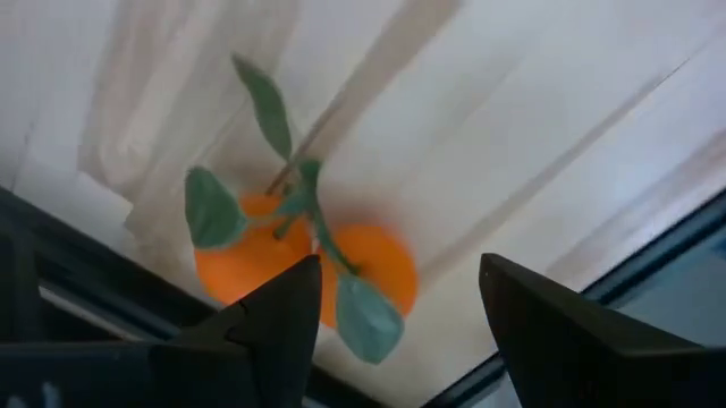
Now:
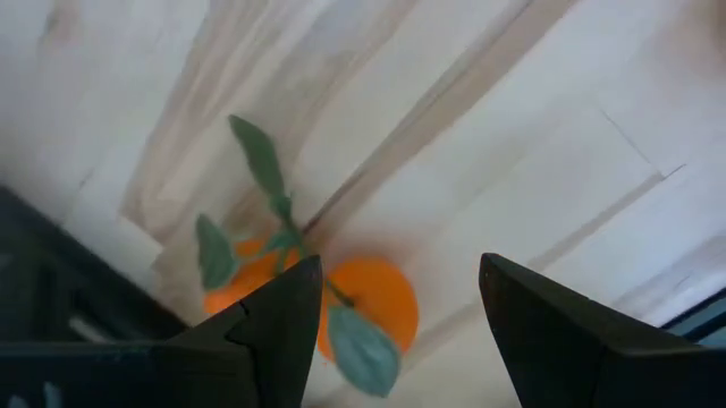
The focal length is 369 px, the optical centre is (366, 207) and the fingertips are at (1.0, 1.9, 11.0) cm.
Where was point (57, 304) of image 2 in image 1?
[18, 272]
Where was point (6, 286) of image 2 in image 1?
out of view
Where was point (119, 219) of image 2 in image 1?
[77, 176]
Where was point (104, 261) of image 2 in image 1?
[68, 224]
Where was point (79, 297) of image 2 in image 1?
[42, 260]
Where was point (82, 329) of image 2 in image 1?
[54, 299]
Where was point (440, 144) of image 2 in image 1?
[420, 64]
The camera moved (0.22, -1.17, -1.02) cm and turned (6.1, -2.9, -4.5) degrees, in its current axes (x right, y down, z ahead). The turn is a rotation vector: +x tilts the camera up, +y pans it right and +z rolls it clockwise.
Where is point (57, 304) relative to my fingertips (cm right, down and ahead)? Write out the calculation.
Match in image 1: (18, 272)
Lens distortion: small
Without the rotation = (18, 272) rotated by (-6.1, 2.9, 4.5) degrees = (40, 283)
Parallax in y = 283 - 304 = -21 px
Pixels from centre = 283 - 207 = 76 px
Depth = (focal length * move down - pixels from centre * move ahead) / parallax = (369 * (-1.17) - 76 * (-1.02)) / (-21) = (-431.73 - (-77.52)) / (-21) = -354.21 / (-21) = 16.9 cm
Right of the camera: about -14.4 cm
Down from the camera: about 4.5 cm
Offset = (right, down, depth) - fingertips = (-14.4, 4.5, 16.9) - (1.0, 1.9, 11.0) = (-15.4, 2.6, 5.9) cm
Between the fingers? no
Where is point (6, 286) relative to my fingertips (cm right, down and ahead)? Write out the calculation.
Match in image 1: out of view, so can't triangulate
Depth by eye: about 15.8 cm
Right of the camera: about -15.6 cm
Down from the camera: about 3.4 cm
Offset = (right, down, depth) - fingertips = (-15.6, 3.4, 15.8) - (1.0, 1.9, 11.0) = (-16.6, 1.5, 4.8) cm
Between the fingers? no
